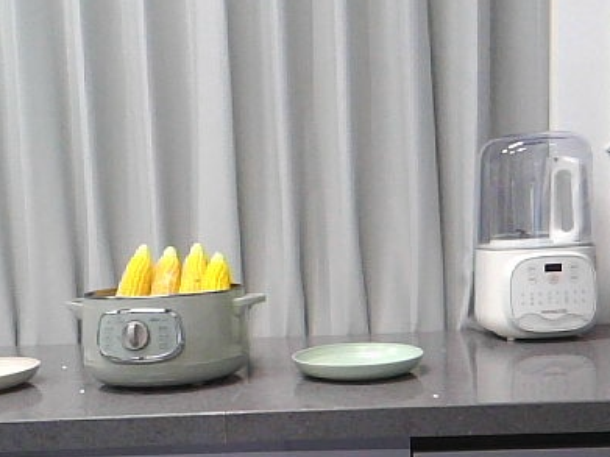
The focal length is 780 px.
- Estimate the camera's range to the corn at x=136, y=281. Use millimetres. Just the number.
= 1200
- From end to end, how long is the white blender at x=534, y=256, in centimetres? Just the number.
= 35.4
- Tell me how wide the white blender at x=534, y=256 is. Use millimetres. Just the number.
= 214
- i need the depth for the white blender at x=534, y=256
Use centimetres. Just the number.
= 133.8
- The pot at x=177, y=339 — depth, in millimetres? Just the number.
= 1052
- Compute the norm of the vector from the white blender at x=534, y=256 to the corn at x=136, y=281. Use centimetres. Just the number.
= 66.6
